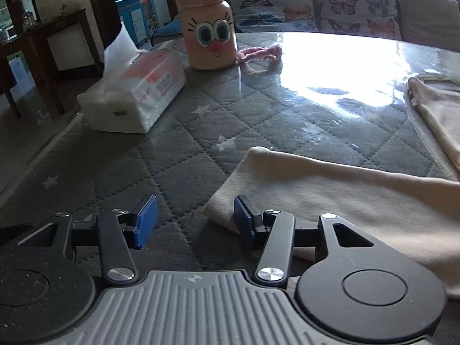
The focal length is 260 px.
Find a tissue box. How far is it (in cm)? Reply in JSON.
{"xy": [127, 102], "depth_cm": 25.8}
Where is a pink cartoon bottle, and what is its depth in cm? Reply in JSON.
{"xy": [206, 16], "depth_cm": 34.2}
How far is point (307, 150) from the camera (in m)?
0.216
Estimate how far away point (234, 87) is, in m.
0.335
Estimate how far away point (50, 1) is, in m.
2.192
